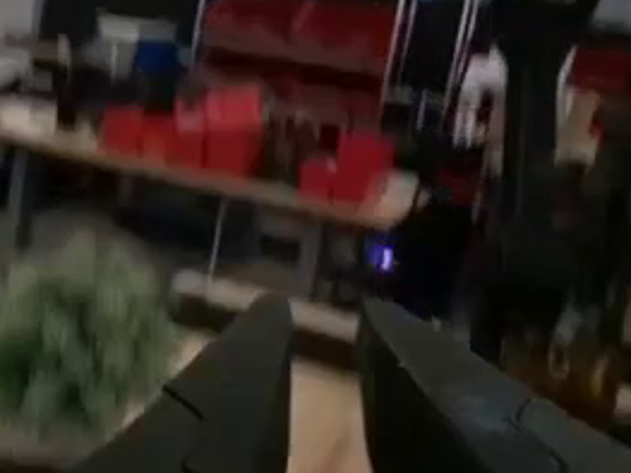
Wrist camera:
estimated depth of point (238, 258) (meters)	3.406
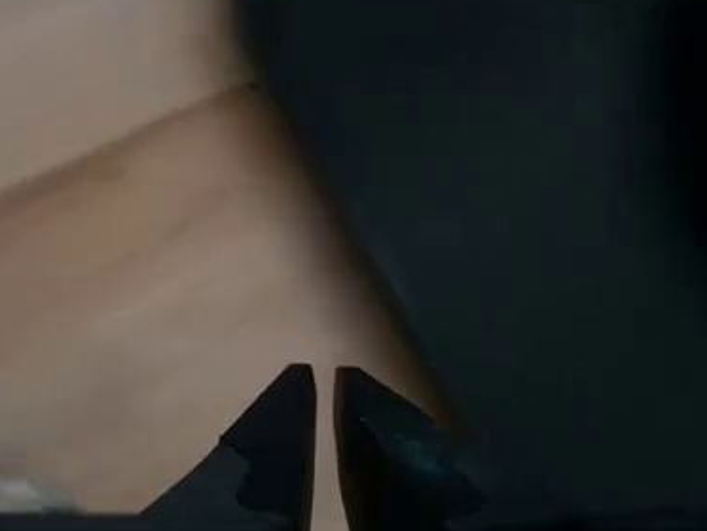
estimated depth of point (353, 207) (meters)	0.209
